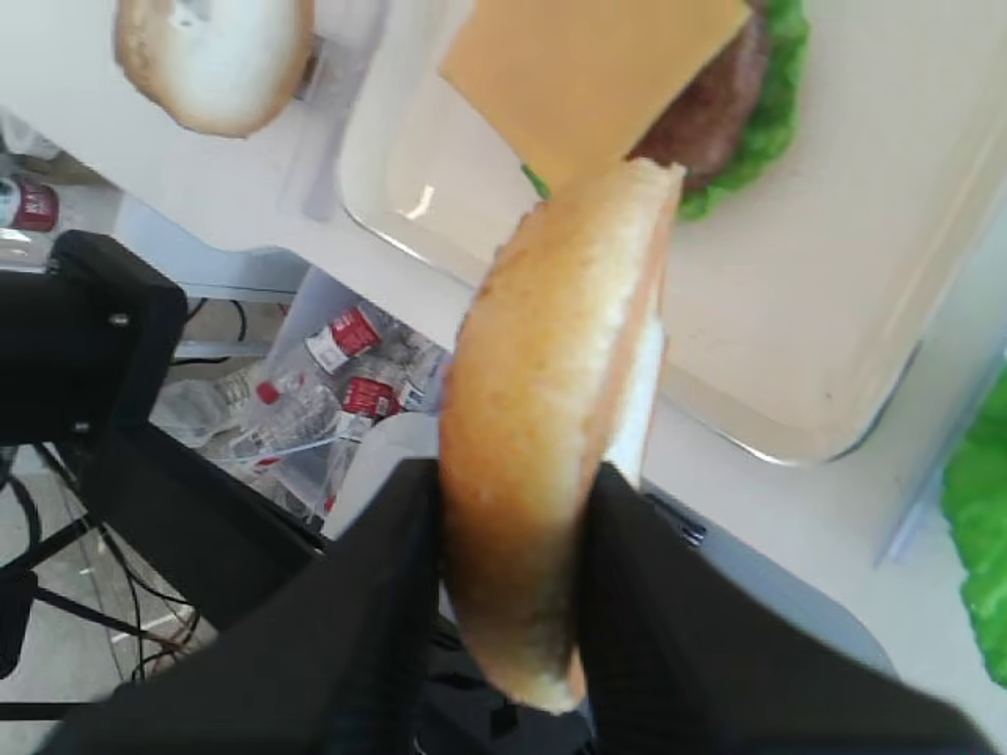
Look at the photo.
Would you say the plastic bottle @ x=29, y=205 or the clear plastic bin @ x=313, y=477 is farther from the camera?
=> The clear plastic bin.
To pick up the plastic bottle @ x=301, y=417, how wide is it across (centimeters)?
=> 8.0 cm.
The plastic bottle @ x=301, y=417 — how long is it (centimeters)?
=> 18.3 cm.
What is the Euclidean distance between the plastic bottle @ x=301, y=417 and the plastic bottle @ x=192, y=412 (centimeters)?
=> 39.6 cm.
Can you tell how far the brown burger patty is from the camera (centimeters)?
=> 26.8 cm.
